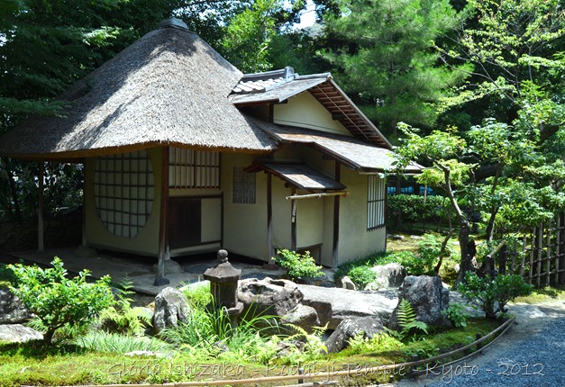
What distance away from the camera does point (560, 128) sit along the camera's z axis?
991 centimetres

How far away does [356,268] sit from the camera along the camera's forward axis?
34.0 feet

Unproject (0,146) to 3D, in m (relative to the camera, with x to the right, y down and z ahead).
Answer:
(-7.17, -1.20, 10.89)

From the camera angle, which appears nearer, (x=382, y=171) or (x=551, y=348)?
(x=551, y=348)

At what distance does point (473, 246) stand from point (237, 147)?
5190mm

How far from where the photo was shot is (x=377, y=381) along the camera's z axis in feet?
14.4

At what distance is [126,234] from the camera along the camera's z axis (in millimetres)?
10898

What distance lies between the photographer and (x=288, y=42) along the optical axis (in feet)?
81.7

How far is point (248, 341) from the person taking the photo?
582cm

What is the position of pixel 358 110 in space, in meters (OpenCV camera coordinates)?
(2.37, -2.61, 13.41)

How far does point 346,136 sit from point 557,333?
9480mm

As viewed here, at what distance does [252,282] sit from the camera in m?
7.06

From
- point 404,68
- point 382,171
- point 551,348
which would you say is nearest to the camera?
point 551,348

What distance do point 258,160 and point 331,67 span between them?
49.5ft

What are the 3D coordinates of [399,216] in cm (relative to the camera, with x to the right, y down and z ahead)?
(531, 104, 1944)

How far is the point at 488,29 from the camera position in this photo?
1466 centimetres

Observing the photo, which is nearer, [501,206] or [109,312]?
[109,312]

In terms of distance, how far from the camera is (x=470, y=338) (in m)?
5.43

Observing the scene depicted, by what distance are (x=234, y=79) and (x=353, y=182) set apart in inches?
183

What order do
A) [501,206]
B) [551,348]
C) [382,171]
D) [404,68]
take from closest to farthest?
[551,348] → [501,206] → [382,171] → [404,68]

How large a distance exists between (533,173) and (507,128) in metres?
1.68

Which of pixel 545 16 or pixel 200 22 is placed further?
pixel 200 22

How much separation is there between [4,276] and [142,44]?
7448 millimetres
